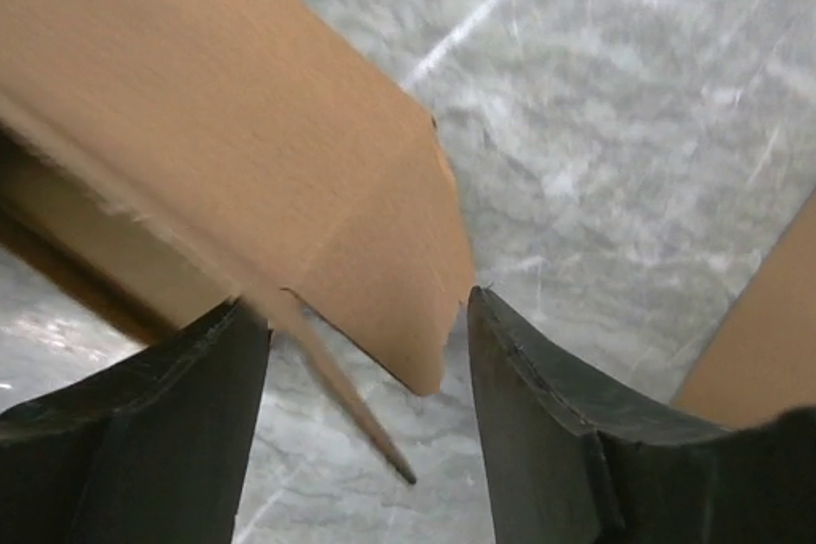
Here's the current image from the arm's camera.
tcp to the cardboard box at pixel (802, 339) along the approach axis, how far 24 millimeters.
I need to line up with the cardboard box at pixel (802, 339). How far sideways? 145 millimeters to the right.
